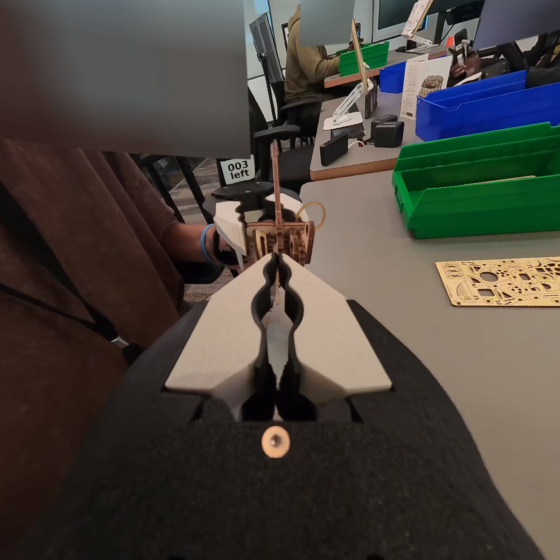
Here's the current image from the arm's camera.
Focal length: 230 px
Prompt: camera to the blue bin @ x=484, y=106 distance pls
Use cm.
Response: 55.4 cm

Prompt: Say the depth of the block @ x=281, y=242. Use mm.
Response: 158 mm

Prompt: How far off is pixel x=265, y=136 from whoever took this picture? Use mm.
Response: 967 mm

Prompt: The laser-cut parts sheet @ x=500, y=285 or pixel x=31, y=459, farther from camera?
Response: the laser-cut parts sheet @ x=500, y=285

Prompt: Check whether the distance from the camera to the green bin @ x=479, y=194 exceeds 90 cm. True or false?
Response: false

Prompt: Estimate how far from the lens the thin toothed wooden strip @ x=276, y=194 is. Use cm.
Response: 16.6 cm

